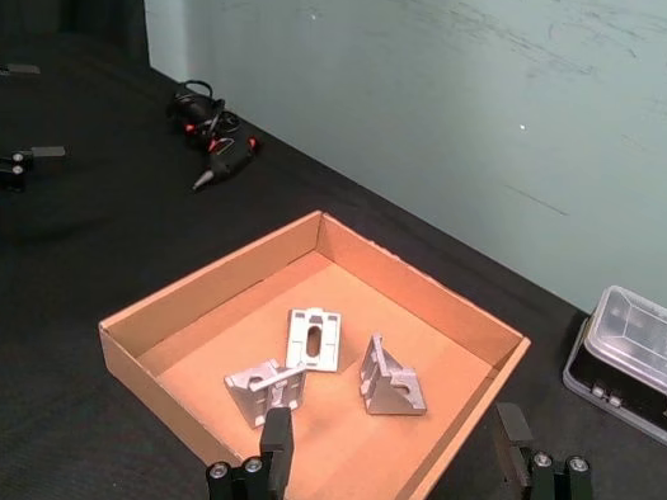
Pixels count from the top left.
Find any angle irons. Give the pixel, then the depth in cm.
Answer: (314, 336), 35.4cm
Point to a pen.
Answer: Not visible.
